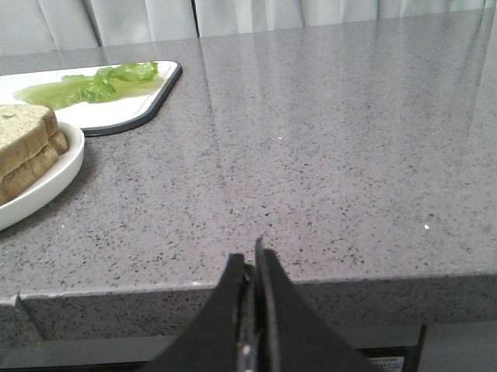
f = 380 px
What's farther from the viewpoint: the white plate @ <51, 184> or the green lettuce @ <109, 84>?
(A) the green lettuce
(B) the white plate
(A)
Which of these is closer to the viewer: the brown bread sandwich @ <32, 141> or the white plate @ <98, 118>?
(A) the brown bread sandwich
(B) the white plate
(A)
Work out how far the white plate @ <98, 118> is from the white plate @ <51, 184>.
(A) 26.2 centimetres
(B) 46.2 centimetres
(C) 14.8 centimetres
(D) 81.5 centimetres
(C)
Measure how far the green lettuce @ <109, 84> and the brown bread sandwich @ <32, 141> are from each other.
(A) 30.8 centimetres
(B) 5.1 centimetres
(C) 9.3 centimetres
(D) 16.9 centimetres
(D)
